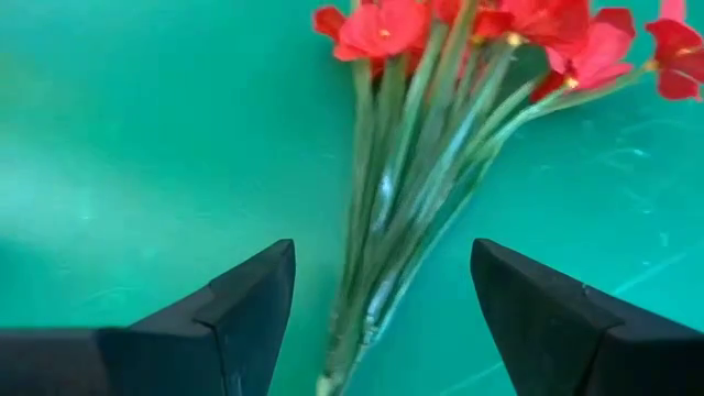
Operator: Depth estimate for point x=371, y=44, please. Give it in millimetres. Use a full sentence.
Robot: The z-distance from the camera to point x=371, y=44 is 148 millimetres.
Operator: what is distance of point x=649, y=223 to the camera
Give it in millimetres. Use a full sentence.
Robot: The range from the camera to point x=649, y=223 is 133 millimetres.
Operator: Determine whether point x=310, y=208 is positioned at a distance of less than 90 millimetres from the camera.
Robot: No
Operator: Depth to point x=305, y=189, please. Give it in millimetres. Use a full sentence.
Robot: Point x=305, y=189 is at a depth of 157 millimetres.
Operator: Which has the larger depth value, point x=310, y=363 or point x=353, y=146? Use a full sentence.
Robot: Comparing how far point x=310, y=363 and point x=353, y=146 are from the camera, the farther is point x=353, y=146.
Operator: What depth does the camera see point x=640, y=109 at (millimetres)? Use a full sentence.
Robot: The camera is separated from point x=640, y=109 by 146 millimetres.
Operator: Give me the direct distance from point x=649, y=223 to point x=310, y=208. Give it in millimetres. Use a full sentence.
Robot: As the crow flies, point x=649, y=223 to point x=310, y=208 is 132 millimetres.
